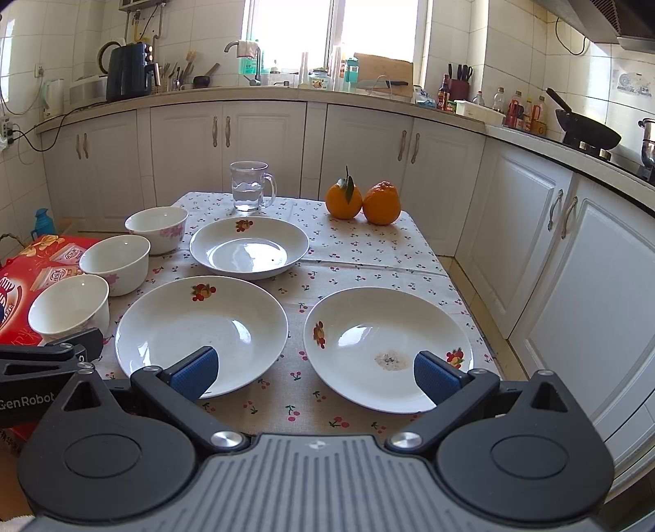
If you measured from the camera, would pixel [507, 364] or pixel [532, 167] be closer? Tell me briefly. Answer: Pixel [532, 167].
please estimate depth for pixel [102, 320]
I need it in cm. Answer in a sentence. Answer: The camera is 26.5 cm from pixel [102, 320].
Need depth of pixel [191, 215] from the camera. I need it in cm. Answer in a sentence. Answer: It's roughly 58.5 cm from the lens.
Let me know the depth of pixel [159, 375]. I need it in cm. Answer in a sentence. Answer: Its depth is about 8.7 cm.
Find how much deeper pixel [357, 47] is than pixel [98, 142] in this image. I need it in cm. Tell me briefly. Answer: Around 25.0 cm, I think.
